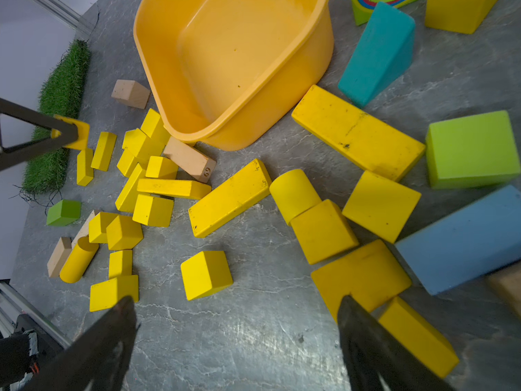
Carrying the yellow cylinder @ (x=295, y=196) to the yellow cube @ (x=206, y=271) means a horizontal move to the left in the frame.
Looking at the image, the yellow cylinder is positioned relative to the yellow cube @ (x=206, y=271) in this vertical direction: up.
